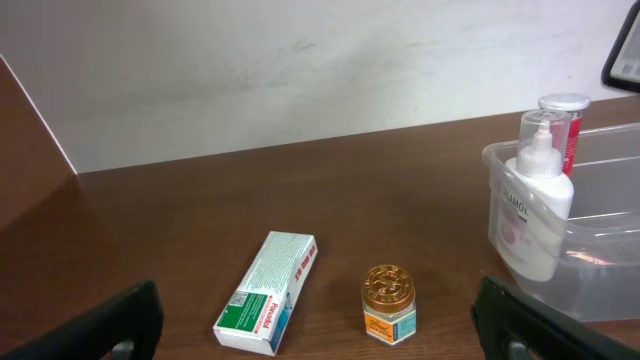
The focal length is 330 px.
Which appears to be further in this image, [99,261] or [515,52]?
[515,52]

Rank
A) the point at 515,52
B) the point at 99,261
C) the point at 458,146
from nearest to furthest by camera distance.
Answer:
the point at 99,261 < the point at 458,146 < the point at 515,52

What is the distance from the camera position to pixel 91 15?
530 mm

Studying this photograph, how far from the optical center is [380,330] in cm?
24.6

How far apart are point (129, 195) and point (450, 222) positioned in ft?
1.673

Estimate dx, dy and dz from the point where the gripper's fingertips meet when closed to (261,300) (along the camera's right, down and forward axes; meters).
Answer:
(-0.049, 0.065, 0.174)

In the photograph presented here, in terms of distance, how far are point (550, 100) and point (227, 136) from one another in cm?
52.3

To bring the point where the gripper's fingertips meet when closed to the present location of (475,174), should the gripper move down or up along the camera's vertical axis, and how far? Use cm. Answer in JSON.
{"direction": "up", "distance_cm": 4.2}

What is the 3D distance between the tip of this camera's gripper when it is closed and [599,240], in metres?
0.195

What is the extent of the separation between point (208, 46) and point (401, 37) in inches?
12.84

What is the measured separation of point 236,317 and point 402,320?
0.427 ft

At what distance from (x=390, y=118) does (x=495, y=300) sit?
55.0 cm

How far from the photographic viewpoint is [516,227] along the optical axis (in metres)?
0.263

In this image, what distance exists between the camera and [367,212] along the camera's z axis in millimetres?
404

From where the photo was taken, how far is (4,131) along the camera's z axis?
551 millimetres

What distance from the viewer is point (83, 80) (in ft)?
1.909

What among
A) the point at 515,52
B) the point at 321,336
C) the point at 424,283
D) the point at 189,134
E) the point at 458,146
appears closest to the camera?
the point at 321,336

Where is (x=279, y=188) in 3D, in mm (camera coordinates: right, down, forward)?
(-64, 11, 489)

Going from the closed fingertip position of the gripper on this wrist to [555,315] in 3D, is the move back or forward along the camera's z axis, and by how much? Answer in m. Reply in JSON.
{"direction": "back", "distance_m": 0.026}

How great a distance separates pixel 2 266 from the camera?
42.9 cm

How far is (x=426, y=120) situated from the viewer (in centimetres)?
60.7

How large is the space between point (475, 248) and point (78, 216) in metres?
0.576

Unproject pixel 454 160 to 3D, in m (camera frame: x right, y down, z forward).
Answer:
(0.196, -0.030, 0.478)

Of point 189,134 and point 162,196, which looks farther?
point 189,134

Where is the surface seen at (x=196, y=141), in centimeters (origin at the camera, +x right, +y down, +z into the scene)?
(-24.6, -7.7, 63.5)

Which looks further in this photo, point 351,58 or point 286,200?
point 351,58

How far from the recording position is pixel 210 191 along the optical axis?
51.5 centimetres
